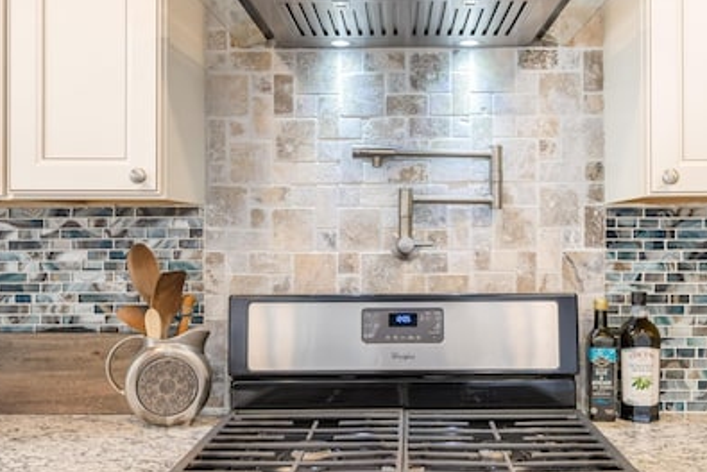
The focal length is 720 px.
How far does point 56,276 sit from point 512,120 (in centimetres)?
124

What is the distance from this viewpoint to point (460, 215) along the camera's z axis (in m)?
1.86

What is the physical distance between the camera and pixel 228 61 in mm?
1893

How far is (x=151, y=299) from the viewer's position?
1759 mm

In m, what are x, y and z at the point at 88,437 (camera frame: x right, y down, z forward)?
(-0.58, 0.45, 1.64)

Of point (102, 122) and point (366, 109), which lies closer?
point (102, 122)

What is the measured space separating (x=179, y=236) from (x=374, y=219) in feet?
1.65

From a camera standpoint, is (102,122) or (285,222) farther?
(285,222)

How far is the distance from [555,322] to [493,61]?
2.26 ft

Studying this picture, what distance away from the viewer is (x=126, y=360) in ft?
6.06

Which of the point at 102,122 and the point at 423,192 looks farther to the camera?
the point at 423,192

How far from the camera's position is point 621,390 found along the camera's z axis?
1732mm

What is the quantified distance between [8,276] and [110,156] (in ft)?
1.88

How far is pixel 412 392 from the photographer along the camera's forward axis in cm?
175

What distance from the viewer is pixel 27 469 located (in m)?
1.40

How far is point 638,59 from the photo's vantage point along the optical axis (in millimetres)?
1540

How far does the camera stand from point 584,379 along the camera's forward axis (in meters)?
1.82

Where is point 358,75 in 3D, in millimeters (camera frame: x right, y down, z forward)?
(16, -416, 1871)

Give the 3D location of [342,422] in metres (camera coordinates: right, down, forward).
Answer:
(-0.02, 0.43, 1.67)

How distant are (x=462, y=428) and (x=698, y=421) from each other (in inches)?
23.9

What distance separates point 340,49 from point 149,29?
1.64 feet
